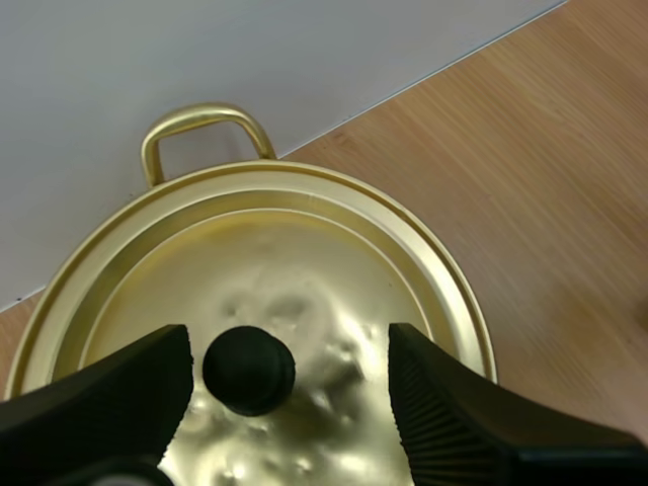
[INFO] lens-to-surface at [449, 298] distance (millimetres): 153
[INFO] true distance the surface at [449, 298] to the surface at [597, 60] (millimetres): 264
[INFO] camera depth of the surface at [92, 16] (millimetres): 122
